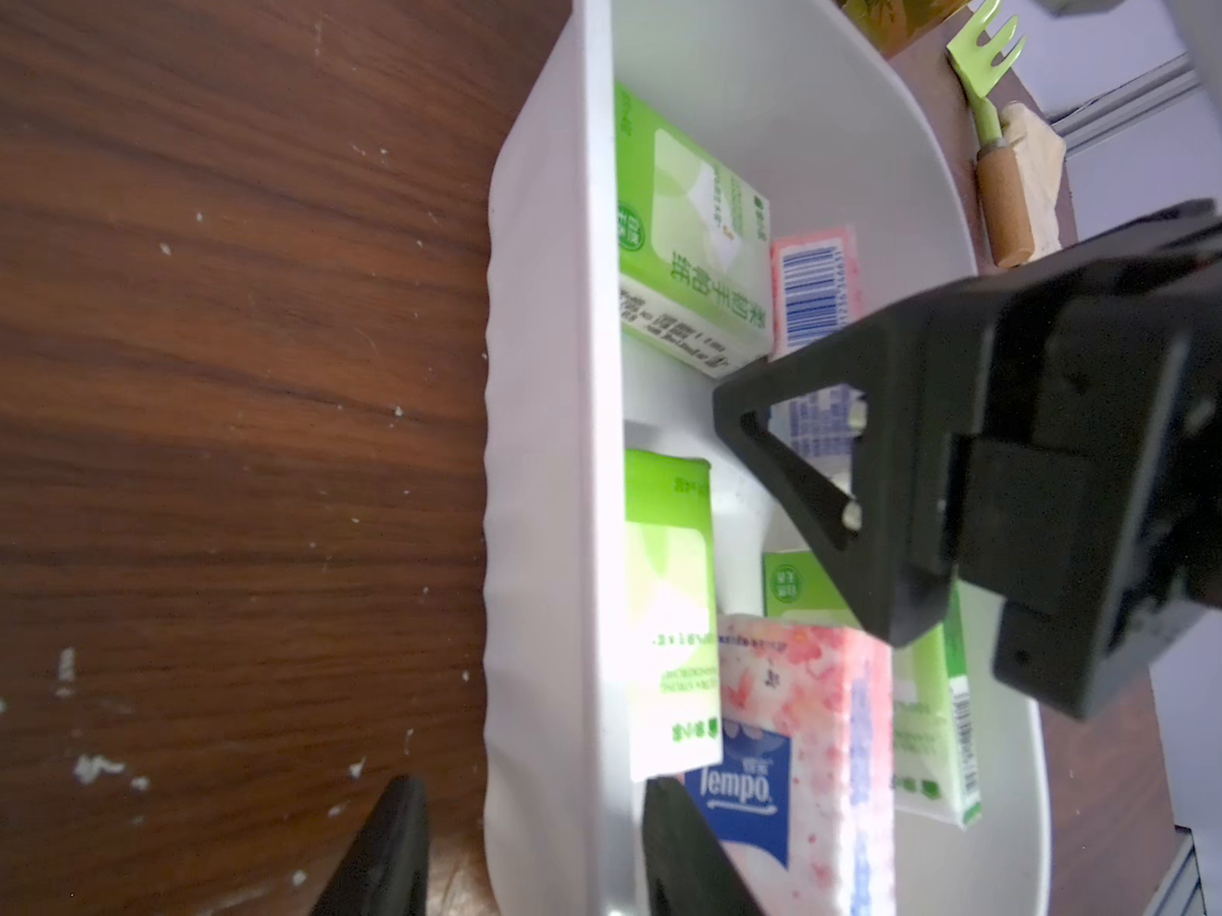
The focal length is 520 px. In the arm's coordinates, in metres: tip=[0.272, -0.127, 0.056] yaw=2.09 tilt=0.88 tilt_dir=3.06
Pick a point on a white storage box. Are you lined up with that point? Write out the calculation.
White storage box: at (746, 57)
Spot straight below the gripper: (501, 764)
Gap right in the image ≈ 0.058 m
Gap up in the image ≈ 0.176 m
Image right, in the arm's axes = (cos(yaw), sin(yaw)) = (cos(2.09), sin(2.09)) = (-0.496, 0.868)
Image up, in the arm's axes = (-sin(yaw), cos(yaw)) = (-0.868, -0.496)
Move = gap right × image right + gap up × image up = 0.058 × (-0.496, 0.868) + 0.176 × (-0.868, -0.496) = (-0.182, -0.037) m
Goal = tip + move = (0.272, -0.127) + (-0.182, -0.037) = (0.090, -0.164) m
Length of the move = √((-0.182)² + (-0.037)²) = 0.186 m
Lined up (within 0.02 m)? 0.186 ≥ 0.02, so no
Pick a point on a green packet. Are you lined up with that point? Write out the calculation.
Green packet: at (933, 696)
Spot straight below the gripper: (501, 764)
Gap right in the image ≈ 0.117 m
Gap up in the image ≈ 0.008 m
Image right, in the arm's axes = (cos(yaw), sin(yaw)) = (cos(2.09), sin(2.09)) = (-0.496, 0.868)
Image up, in the arm's axes = (-sin(yaw), cos(yaw)) = (-0.868, -0.496)
Move = gap right × image right + gap up × image up = 0.117 × (-0.496, 0.868) + 0.008 × (-0.868, -0.496) = (-0.065, 0.098) m
Goal = tip + move = (0.272, -0.127) + (-0.065, 0.098) = (0.207, -0.029) m
Length of the move = √((-0.065)² + 0.098²) = 0.118 m
Lined up (within 0.02 m)? 0.118 ≥ 0.02, so no
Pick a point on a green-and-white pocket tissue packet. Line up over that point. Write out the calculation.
Green-and-white pocket tissue packet: at (668, 505)
Spot straight below the gripper: (501, 764)
Gap right in the image ≈ 0.038 m
Gap up in the image ≈ 0.053 m
Image right, in the arm's axes = (cos(yaw), sin(yaw)) = (cos(2.09), sin(2.09)) = (-0.496, 0.868)
Image up, in the arm's axes = (-sin(yaw), cos(yaw)) = (-0.868, -0.496)
Move = gap right × image right + gap up × image up = 0.038 × (-0.496, 0.868) + 0.053 × (-0.868, -0.496) = (-0.065, 0.007) m
Goal = tip + move = (0.272, -0.127) + (-0.065, 0.007) = (0.207, -0.120) m
Length of the move = √((-0.065)² + 0.007²) = 0.065 m
Lined up before moving (within 0.02 m)? 0.065 ≥ 0.02, so no
